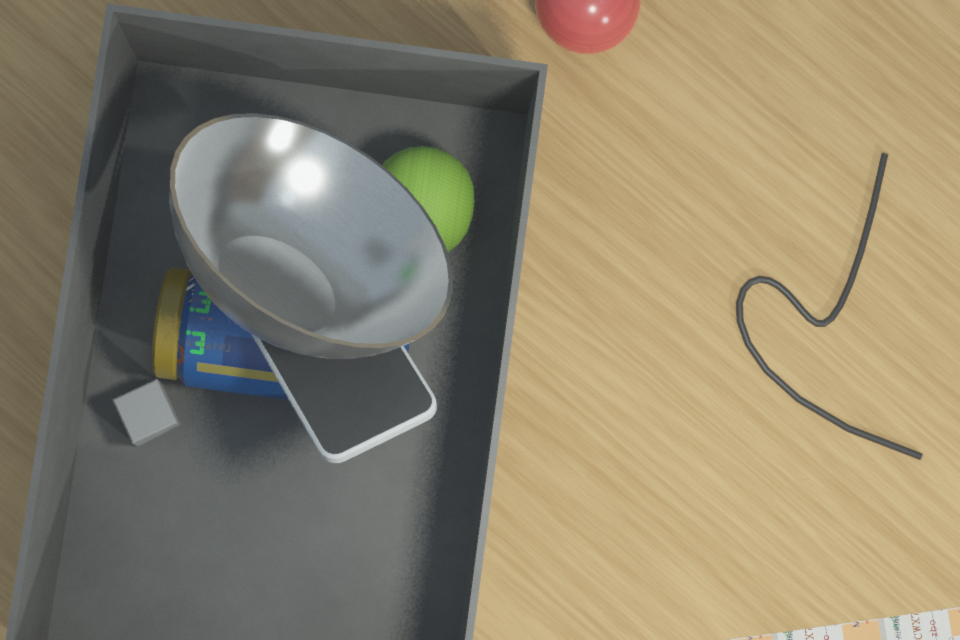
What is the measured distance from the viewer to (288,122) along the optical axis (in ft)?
4.04

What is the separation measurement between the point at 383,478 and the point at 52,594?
215 millimetres

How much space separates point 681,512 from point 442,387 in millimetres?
170

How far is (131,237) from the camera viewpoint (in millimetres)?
1320

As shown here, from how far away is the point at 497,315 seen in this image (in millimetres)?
1323

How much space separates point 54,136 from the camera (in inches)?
52.34

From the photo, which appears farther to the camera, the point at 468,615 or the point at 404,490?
the point at 404,490

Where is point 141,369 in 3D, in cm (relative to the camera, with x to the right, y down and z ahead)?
(-21.2, 3.1, 131.0)

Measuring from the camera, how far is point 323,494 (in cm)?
130.5

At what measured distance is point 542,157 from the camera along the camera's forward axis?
4.394 feet

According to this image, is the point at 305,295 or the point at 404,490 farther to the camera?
the point at 404,490

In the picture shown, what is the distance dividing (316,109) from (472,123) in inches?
3.94

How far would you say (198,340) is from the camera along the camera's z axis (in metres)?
1.24

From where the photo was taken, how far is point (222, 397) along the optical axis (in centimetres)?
131.0

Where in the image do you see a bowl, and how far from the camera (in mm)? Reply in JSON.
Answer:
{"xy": [306, 238], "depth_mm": 1245}

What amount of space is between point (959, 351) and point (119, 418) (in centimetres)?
53.4

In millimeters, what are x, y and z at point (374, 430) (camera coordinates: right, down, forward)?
(-60, 62, 1182)

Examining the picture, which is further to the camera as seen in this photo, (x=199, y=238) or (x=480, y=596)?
(x=480, y=596)
